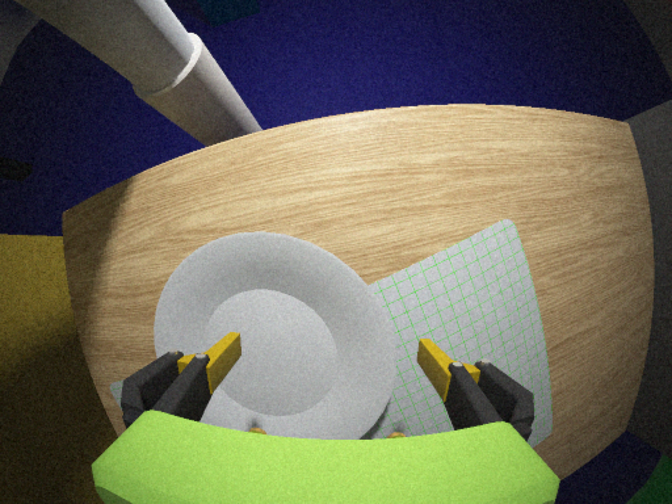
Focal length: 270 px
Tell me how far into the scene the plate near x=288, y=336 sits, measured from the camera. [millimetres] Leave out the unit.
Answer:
205
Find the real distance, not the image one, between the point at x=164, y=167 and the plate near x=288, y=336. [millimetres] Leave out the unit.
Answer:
194
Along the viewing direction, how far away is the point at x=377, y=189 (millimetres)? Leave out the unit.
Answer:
207
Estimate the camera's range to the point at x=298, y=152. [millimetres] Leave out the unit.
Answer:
208
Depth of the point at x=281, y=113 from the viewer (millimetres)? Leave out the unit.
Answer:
903
